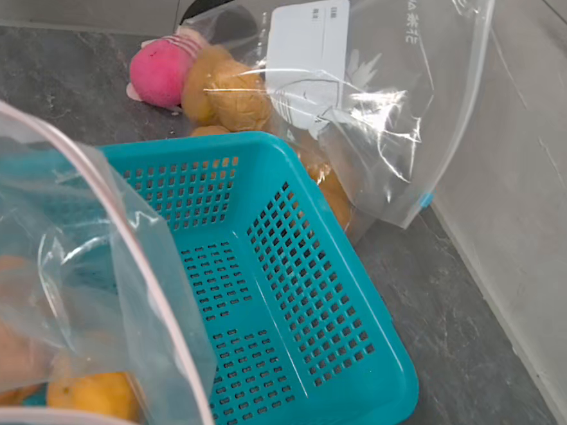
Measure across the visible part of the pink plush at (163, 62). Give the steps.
True size ≈ 9.6 cm
Opposite edges: (147, 102), (178, 28)
Apparent size = √((178 − 147)² + (102 − 28)²) = 80 px
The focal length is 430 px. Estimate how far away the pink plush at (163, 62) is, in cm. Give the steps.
Distance = focal length × true size ÷ apparent size = 430 × 9.6 ÷ 80 = 51.6 cm
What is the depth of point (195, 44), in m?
0.506
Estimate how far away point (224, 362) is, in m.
0.394
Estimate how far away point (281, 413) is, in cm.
38.3
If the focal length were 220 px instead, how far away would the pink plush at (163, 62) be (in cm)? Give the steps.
Distance = focal length × true size ÷ apparent size = 220 × 9.6 ÷ 80 = 26.4 cm
